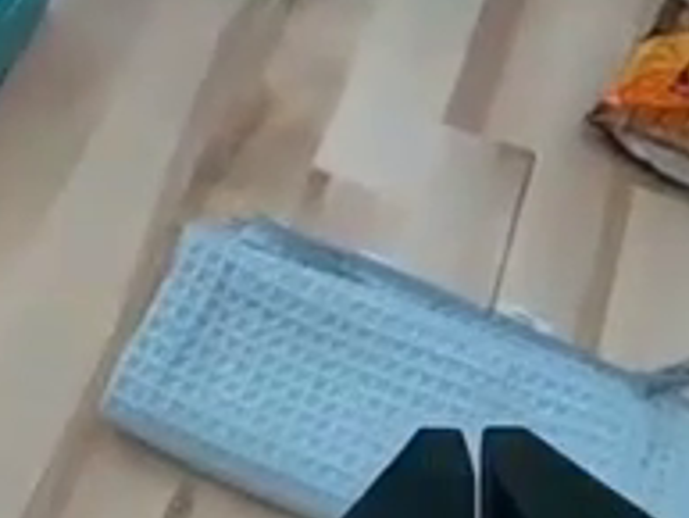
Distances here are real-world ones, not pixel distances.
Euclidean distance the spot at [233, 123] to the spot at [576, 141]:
0.15m
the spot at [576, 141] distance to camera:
0.50m
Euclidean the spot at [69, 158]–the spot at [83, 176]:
0.01m
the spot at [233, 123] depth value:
0.49m
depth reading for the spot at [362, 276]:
0.43m
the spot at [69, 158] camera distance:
0.47m
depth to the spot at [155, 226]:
0.45m
